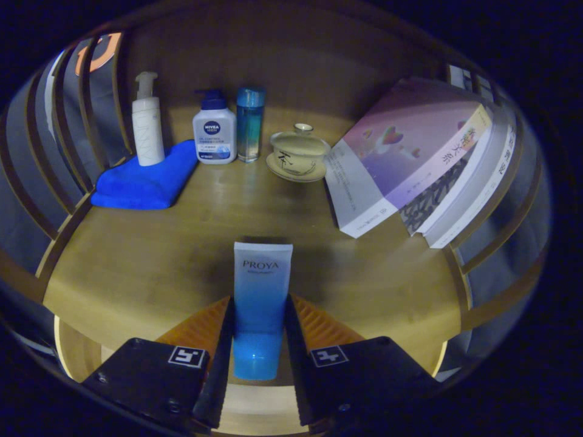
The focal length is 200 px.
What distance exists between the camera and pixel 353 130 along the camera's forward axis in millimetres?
238

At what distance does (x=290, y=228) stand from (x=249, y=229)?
0.04m

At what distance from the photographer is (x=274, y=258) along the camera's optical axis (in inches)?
4.68

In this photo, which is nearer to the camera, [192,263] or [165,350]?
[165,350]

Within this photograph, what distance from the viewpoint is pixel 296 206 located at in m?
0.23

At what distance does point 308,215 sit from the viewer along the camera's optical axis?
0.22 metres

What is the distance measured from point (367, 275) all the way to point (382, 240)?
0.205 feet

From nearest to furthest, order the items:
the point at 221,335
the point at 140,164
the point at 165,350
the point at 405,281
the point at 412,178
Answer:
the point at 165,350 < the point at 221,335 < the point at 412,178 < the point at 405,281 < the point at 140,164

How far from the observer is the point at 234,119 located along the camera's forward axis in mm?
214

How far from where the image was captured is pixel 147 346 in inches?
1.83

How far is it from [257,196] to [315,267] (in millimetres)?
115

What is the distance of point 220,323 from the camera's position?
91 mm

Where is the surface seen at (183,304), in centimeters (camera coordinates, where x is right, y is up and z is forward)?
(-8.0, -7.7, 11.8)

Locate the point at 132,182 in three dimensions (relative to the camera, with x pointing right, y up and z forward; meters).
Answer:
(-0.186, 0.052, 0.172)

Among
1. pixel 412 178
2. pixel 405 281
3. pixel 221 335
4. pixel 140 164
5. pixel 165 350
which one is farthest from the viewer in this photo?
pixel 140 164

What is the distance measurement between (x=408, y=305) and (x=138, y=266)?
263mm

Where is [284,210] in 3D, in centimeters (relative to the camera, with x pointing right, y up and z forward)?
(-0.8, 1.0, 21.7)

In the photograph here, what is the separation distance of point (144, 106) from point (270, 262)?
0.907 ft

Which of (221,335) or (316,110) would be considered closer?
(221,335)

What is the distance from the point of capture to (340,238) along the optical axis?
0.20 meters

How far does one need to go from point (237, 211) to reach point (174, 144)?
0.20m

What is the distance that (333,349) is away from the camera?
0.06 metres

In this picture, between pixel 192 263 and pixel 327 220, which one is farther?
pixel 327 220
